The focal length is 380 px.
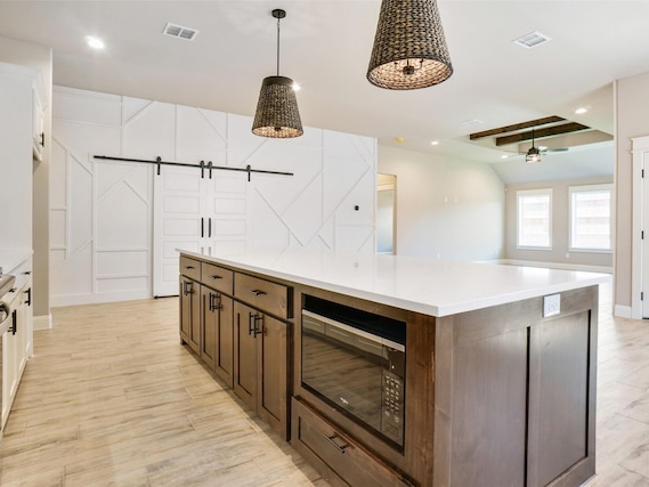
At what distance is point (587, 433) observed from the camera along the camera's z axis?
166cm

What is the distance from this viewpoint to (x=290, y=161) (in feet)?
22.7

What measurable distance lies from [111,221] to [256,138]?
2630 mm

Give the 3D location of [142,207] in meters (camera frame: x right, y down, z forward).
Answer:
(-2.66, -0.53, 5.54)

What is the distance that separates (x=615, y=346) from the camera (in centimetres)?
354

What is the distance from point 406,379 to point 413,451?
209 mm

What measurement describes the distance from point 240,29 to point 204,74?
1.24 meters

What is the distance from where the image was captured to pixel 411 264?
7.01ft

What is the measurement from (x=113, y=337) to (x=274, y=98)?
8.91 feet

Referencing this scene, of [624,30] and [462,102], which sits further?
[462,102]

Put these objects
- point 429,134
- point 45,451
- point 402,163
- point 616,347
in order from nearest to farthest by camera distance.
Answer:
point 45,451
point 616,347
point 429,134
point 402,163

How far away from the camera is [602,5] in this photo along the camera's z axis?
3.24 meters

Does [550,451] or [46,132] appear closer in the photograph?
[550,451]

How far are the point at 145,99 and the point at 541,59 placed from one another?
5120 mm

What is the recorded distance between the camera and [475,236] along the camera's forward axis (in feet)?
35.2

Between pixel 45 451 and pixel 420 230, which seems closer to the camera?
pixel 45 451

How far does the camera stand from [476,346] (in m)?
1.20

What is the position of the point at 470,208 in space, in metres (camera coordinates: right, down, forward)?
(3.97, -0.96, 10.57)

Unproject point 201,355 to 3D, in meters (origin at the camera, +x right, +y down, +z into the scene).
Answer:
(-0.93, 0.85, 2.89)

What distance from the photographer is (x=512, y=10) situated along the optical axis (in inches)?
131

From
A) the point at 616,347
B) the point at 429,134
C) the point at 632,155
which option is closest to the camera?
the point at 616,347

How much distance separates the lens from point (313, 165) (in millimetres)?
7227

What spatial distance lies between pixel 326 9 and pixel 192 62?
5.95ft
